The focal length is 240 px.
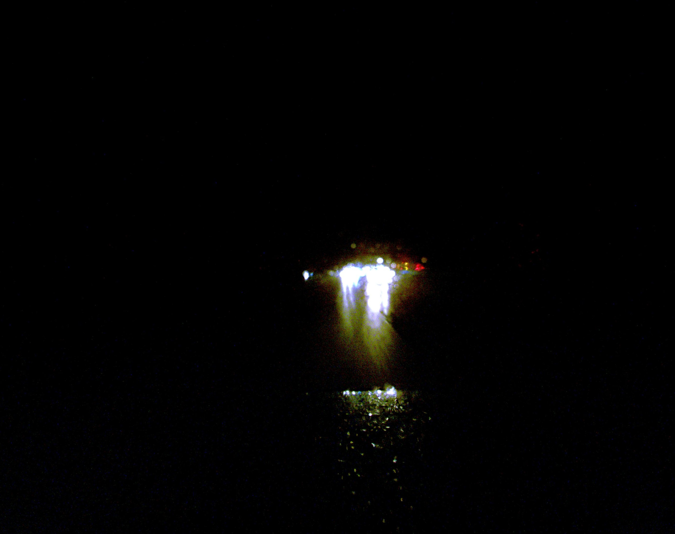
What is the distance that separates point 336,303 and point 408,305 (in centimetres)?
335

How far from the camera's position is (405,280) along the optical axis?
27335mm

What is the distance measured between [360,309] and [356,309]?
0.53 feet

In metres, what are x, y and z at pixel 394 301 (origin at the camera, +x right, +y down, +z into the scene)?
(2.75, 1.54, 11.72)

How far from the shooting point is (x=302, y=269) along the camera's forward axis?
32800mm

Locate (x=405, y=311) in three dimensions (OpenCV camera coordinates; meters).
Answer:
(2.46, 1.55, 8.80)

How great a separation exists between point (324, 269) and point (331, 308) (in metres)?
42.7

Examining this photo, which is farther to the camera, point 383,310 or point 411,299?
point 411,299

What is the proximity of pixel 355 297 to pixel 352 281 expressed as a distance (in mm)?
14042

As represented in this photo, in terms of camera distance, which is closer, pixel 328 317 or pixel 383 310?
pixel 328 317

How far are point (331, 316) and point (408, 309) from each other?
122 inches

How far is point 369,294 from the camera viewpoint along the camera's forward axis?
1461 centimetres

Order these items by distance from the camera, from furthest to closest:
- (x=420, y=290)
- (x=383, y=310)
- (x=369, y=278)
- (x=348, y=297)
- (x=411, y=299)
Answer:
(x=369, y=278), (x=420, y=290), (x=348, y=297), (x=411, y=299), (x=383, y=310)

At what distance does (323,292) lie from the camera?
16.4 meters

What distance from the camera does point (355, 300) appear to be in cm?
1205

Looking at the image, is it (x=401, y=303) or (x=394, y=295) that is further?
(x=394, y=295)

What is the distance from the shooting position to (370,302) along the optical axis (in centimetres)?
1114

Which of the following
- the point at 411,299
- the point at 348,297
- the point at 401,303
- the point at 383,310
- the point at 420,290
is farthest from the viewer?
the point at 420,290

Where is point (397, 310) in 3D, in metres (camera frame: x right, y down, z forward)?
(2.24, 1.55, 8.99)

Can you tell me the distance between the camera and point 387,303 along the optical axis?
421 inches

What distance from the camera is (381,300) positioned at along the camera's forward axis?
11.7 m

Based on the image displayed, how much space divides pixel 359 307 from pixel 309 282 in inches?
705

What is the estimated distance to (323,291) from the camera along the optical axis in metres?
16.8
